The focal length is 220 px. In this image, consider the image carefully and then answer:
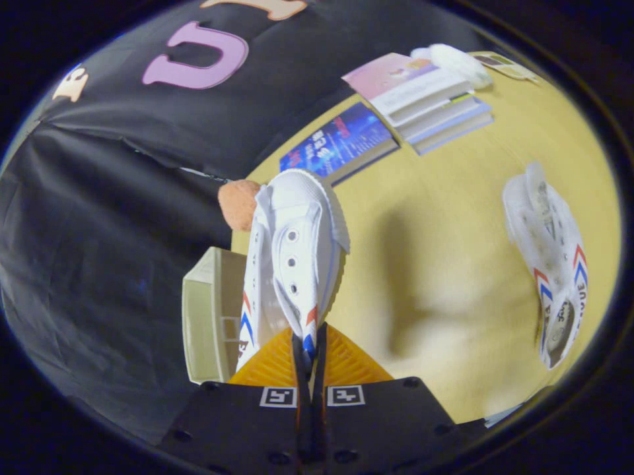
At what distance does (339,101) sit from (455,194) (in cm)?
58.0

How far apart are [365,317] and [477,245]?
19.1cm

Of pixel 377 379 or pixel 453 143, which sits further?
pixel 453 143

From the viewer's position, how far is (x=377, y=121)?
0.32 m

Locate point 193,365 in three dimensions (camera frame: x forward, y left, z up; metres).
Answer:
(0.308, 0.246, -0.292)

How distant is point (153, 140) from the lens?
55.4cm

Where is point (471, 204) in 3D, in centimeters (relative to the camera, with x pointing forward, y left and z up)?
(22.3, -19.7, 5.0)

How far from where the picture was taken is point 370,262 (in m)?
0.31

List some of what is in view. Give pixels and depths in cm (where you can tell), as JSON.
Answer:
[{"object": "dark blue book", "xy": [338, 142], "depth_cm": 37.7}, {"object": "cream-coloured plastic storage box", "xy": [209, 316]}, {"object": "round orange-brown fuzzy ball", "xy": [238, 204], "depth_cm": 47.5}, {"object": "yellow tabletop", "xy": [444, 264], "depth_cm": 23.5}]

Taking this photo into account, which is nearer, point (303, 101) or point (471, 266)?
point (471, 266)

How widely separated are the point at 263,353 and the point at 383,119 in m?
0.43

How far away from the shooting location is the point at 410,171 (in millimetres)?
297

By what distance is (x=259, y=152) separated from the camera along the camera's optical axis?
0.75 m

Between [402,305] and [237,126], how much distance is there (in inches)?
30.22

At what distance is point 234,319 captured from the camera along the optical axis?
24.6 centimetres

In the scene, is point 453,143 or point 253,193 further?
point 253,193

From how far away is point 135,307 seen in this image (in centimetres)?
45.9

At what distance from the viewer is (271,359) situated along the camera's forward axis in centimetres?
9.3
